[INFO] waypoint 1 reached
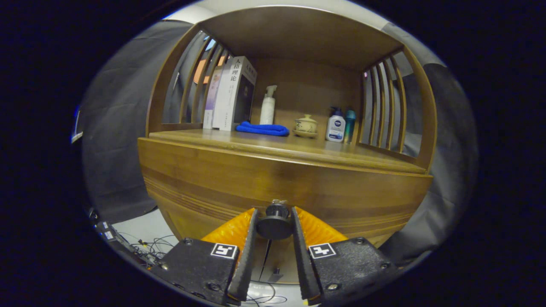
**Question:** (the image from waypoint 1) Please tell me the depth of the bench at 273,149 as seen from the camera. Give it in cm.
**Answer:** The z-distance from the camera to the bench at 273,149 is 15.1 centimeters.

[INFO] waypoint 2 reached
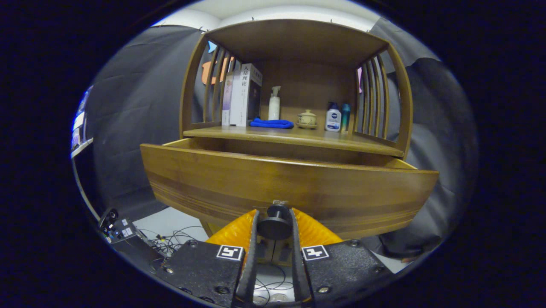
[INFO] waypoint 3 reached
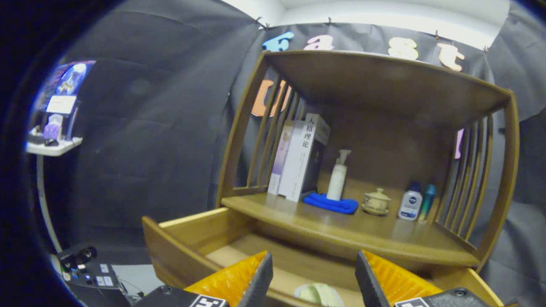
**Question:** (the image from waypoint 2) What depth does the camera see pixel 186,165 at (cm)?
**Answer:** Along the camera's viewing axis, pixel 186,165 is 15.4 centimeters out.

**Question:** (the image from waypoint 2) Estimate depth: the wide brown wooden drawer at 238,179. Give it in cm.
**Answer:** In camera coordinates, the wide brown wooden drawer at 238,179 has a depth of 14.5 centimeters.

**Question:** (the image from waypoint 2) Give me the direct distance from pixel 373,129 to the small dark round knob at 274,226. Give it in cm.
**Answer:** The vector from pixel 373,129 to the small dark round knob at 274,226 has a length of 46.6 centimeters.

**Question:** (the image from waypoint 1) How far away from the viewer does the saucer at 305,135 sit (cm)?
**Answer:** The distance from the camera to the saucer at 305,135 is 41.6 centimeters.

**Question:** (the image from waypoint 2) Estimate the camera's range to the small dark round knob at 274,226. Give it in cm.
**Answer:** The distance from the camera to the small dark round knob at 274,226 comes out to 10.7 centimeters.

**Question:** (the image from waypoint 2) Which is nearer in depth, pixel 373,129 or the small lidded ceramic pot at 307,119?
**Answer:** Weighing pixel 373,129 against the small lidded ceramic pot at 307,119 for camera distance, the nearer is pixel 373,129.

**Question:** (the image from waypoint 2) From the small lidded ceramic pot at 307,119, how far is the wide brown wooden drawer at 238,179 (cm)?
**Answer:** The wide brown wooden drawer at 238,179 lies at a distance from the small lidded ceramic pot at 307,119 of about 42.1 centimeters.

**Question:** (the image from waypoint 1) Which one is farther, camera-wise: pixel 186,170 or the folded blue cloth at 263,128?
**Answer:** Of pixel 186,170 and the folded blue cloth at 263,128, the more distant from the viewpoint is the folded blue cloth at 263,128.

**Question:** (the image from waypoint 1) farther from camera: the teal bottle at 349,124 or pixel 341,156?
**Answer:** Depth comparison of the teal bottle at 349,124 and pixel 341,156: the farther is the teal bottle at 349,124.

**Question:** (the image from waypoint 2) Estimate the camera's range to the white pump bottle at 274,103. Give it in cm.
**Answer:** The distance from the camera to the white pump bottle at 274,103 comes out to 51.9 centimeters.

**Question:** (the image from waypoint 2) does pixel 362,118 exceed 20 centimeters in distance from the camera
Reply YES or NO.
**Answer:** YES

